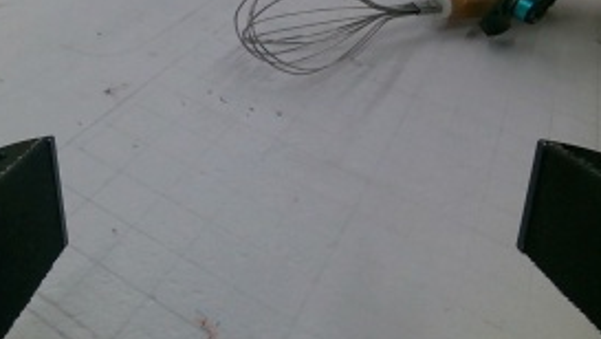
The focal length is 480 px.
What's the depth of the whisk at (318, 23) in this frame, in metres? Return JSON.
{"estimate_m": 0.332}

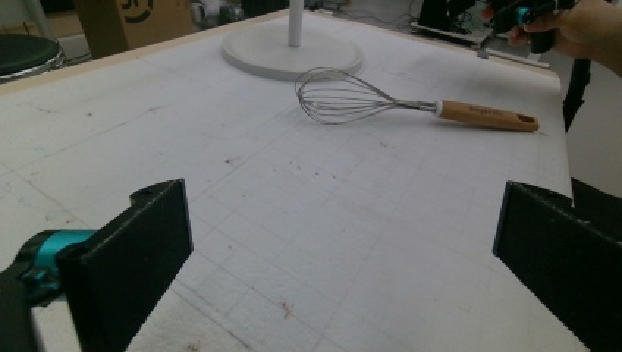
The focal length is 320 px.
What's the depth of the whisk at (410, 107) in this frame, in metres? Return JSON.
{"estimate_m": 0.361}

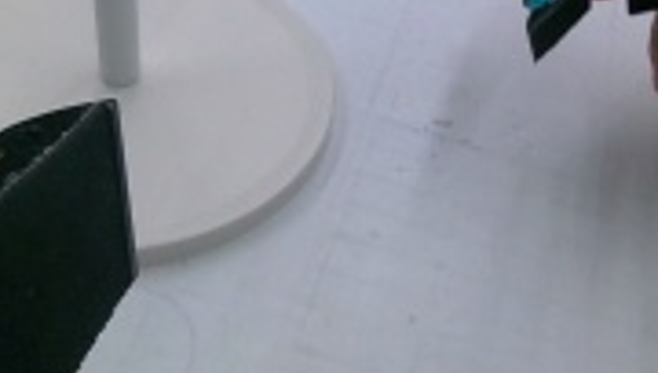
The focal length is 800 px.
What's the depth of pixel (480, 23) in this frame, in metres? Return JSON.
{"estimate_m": 0.479}

